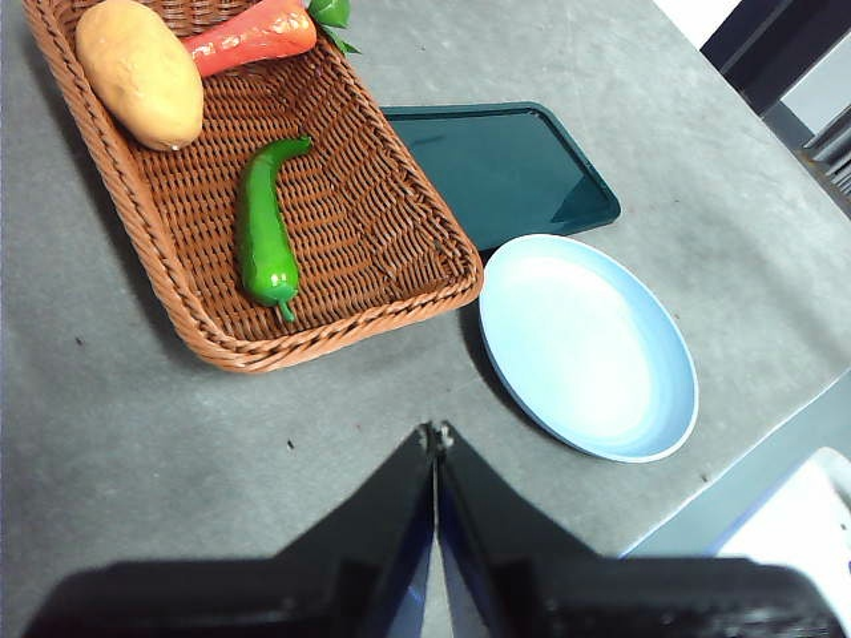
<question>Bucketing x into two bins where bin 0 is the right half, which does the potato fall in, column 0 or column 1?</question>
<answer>Column 1.</answer>
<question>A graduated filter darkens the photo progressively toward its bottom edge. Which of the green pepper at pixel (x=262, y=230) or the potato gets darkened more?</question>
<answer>The green pepper.</answer>
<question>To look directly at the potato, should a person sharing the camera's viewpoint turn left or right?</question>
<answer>Left.</answer>
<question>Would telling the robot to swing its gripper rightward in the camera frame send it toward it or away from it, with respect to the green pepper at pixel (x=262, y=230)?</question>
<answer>Away from it.</answer>
